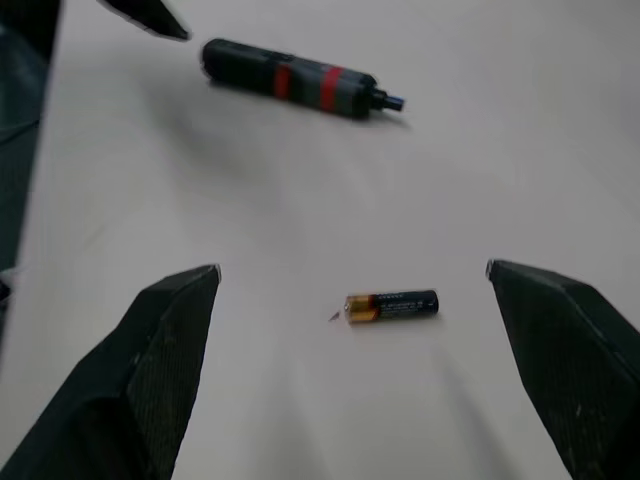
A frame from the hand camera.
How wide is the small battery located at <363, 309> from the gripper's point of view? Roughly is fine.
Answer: 13 millimetres
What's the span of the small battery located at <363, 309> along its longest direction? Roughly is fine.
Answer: 49 millimetres
